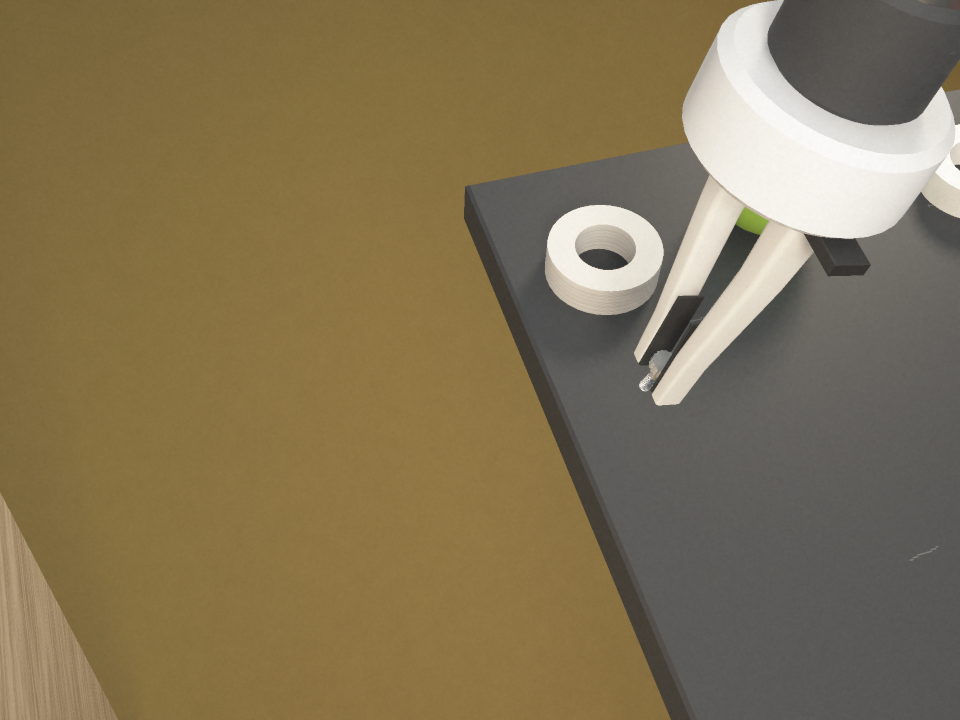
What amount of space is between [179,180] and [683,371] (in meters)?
1.480

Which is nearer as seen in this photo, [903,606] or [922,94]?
[922,94]

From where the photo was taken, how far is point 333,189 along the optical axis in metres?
1.848

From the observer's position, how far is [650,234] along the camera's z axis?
2.151 ft

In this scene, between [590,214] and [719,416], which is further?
[590,214]

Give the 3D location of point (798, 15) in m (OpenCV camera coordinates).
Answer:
(0.096, -0.104, 0.377)

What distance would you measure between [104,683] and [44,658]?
58.2cm

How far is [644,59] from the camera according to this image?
6.739 ft

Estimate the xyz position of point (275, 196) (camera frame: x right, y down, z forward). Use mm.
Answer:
(-301, -240, 1835)

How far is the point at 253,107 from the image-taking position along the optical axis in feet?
6.397

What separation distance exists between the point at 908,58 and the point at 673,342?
0.578 feet

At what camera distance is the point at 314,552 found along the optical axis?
58.43 inches

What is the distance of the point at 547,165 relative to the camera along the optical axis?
1.895 metres

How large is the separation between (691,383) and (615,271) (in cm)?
15.0

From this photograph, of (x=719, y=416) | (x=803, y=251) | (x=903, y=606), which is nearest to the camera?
(x=803, y=251)

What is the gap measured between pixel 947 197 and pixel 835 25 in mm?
362

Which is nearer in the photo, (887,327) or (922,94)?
(922,94)

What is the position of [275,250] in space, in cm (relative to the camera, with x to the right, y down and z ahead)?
(-29.0, -15.5, 177.1)

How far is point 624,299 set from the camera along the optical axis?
63.8 cm

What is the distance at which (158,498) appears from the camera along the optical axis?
1.521 meters

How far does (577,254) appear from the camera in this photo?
2.194 ft

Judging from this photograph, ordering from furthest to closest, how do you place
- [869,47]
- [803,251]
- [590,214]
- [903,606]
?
[590,214]
[903,606]
[803,251]
[869,47]
